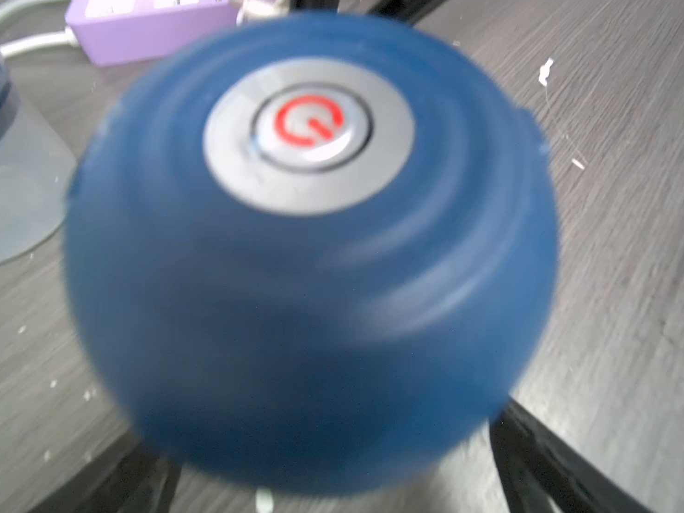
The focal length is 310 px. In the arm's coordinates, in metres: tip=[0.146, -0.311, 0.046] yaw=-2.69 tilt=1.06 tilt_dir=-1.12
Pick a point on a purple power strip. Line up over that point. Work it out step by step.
Purple power strip: at (133, 21)
Where the gripper would land: (330, 425)
Gap right in the image ≈ -0.148 m
Gap up in the image ≈ 0.243 m
Image right, in the arm's axes = (cos(yaw), sin(yaw)) = (cos(-2.69), sin(-2.69)) = (-0.900, -0.436)
Image up, in the arm's axes = (-sin(yaw), cos(yaw)) = (0.436, -0.900)
Move = gap right × image right + gap up × image up = -0.148 × (-0.900, -0.436) + 0.243 × (0.436, -0.900) = (0.239, -0.154) m
New position = tip + move = (0.146, -0.311) + (0.239, -0.154) = (0.385, -0.465) m
Distance to move = √(0.239² + (-0.154)²) = 0.284 m
Lined up before the move (within 0.02 m)? 0.284 ≥ 0.02, so no
